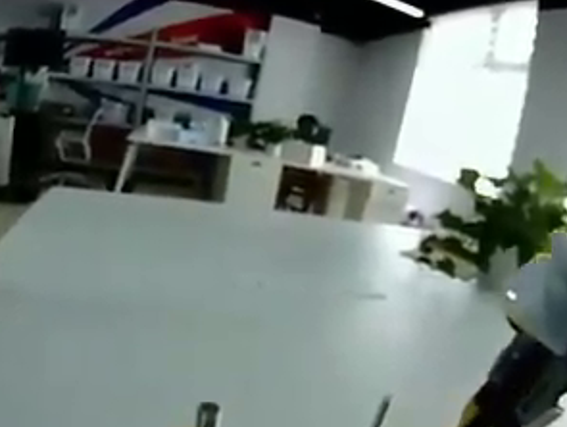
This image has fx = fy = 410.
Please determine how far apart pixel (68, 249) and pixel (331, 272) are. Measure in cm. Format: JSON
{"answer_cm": 52.2}

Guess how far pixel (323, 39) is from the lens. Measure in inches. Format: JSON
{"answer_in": 223.8}

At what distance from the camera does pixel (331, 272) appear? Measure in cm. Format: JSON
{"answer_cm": 83.1}

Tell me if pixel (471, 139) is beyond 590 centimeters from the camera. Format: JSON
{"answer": false}

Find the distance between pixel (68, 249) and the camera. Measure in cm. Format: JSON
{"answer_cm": 66.4}

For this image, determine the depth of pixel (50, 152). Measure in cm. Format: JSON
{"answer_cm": 373.5}

